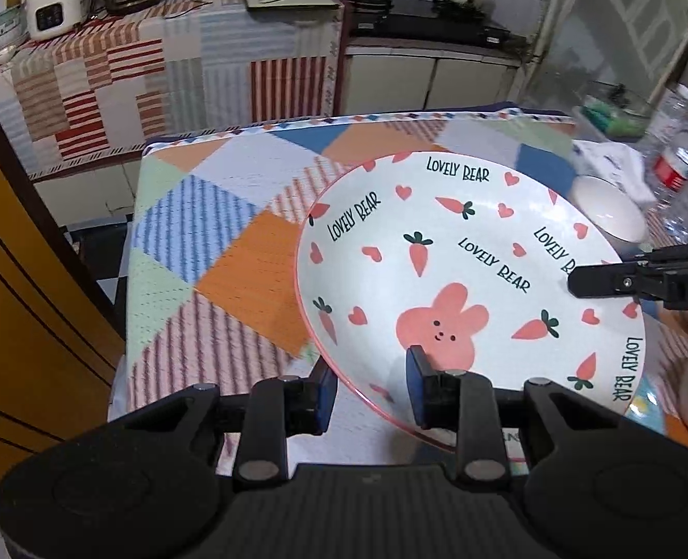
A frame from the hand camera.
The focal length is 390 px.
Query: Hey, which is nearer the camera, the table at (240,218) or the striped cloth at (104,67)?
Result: table
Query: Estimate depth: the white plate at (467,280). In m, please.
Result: 0.201
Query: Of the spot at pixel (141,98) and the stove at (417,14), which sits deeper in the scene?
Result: stove at (417,14)
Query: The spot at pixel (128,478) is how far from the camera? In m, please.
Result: 0.054
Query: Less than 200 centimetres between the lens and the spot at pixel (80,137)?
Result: yes
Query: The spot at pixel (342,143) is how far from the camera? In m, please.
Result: 0.506
